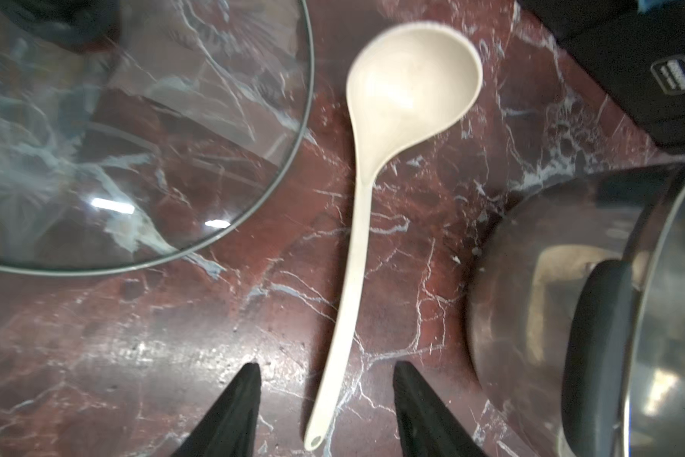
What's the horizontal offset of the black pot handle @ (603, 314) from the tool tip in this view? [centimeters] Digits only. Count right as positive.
11.0

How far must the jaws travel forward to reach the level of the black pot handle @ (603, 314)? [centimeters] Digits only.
1.4

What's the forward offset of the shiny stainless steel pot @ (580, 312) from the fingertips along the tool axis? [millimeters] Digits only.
18

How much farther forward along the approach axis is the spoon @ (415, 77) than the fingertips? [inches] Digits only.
4.6

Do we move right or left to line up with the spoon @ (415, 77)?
right

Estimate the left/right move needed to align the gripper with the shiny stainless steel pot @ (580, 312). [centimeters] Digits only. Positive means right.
10.6

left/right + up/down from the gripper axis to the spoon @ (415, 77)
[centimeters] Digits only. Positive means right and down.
5.4, -9.3

